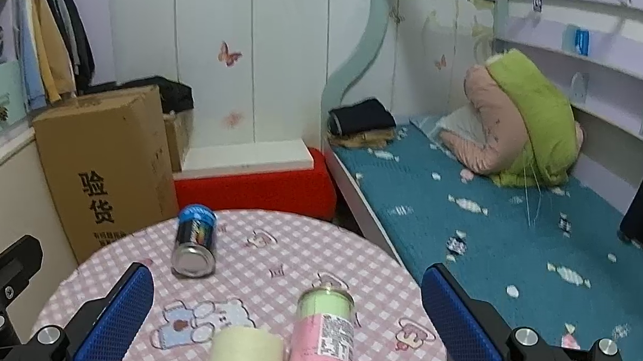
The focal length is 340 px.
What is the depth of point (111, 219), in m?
1.154
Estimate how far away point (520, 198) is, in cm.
114.3
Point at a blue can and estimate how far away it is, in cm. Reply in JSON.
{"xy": [192, 259], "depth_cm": 45.3}
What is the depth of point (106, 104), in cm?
103.6
